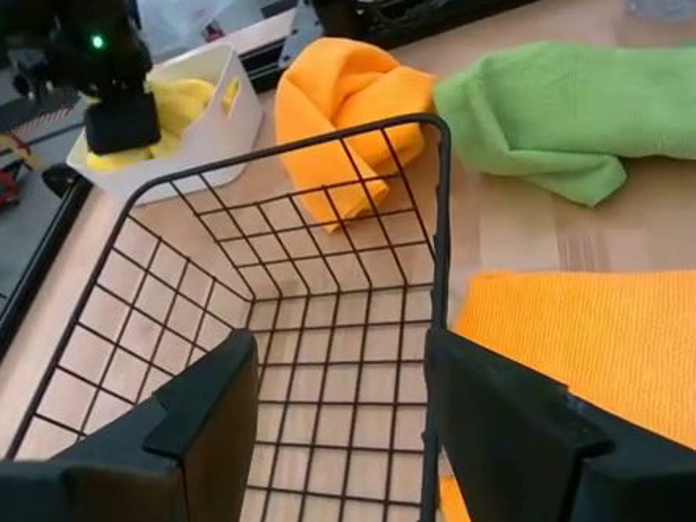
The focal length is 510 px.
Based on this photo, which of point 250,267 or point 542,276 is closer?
point 542,276

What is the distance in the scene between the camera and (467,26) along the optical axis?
53.1 centimetres

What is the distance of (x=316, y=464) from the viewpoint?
12.42 inches

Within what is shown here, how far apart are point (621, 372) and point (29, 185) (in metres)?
3.550

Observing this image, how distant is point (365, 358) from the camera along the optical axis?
0.347 meters

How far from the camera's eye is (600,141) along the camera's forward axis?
0.328 meters

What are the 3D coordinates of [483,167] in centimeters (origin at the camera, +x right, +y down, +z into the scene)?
(9.2, -6.4, 36.6)

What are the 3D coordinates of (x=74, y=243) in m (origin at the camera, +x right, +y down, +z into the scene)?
(-0.332, -0.021, 0.590)

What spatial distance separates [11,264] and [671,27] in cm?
293.7

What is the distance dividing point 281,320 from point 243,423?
12.21 inches

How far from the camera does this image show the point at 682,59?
33.8 centimetres

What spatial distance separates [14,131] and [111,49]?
4.111m

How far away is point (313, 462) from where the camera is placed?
12.44 inches

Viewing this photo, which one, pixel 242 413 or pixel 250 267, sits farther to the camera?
pixel 250 267

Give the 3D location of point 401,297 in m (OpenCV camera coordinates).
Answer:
(0.036, 0.026, 0.366)

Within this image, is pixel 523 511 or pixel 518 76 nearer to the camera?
pixel 523 511

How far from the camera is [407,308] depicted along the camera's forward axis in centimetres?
35.9

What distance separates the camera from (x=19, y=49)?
0.356 meters

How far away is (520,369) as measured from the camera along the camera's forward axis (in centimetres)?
8.6

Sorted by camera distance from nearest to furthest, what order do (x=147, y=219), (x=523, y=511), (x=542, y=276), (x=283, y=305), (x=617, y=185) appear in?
(x=523, y=511) → (x=542, y=276) → (x=617, y=185) → (x=283, y=305) → (x=147, y=219)

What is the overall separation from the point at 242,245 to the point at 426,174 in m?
0.174

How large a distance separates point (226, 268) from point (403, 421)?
221 millimetres

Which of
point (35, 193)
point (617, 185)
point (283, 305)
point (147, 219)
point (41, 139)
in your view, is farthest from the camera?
point (41, 139)
